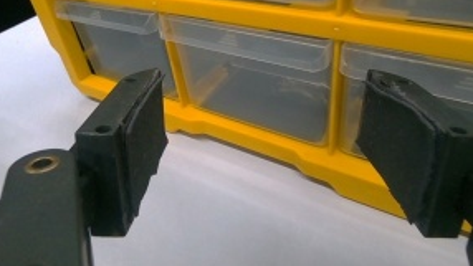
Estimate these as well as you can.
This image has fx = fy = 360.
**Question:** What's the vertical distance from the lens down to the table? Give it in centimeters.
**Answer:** 20.0

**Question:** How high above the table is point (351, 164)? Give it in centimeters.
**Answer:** 2.6

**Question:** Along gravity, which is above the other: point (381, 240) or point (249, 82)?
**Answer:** point (249, 82)

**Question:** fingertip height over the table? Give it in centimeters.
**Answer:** 12.9

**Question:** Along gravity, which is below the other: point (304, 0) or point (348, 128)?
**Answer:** point (348, 128)

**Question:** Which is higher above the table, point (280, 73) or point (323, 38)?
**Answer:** point (323, 38)

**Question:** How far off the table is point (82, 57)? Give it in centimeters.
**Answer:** 4.5

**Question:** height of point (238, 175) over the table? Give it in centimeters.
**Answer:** 0.0

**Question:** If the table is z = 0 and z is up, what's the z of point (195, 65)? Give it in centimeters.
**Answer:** 6.8

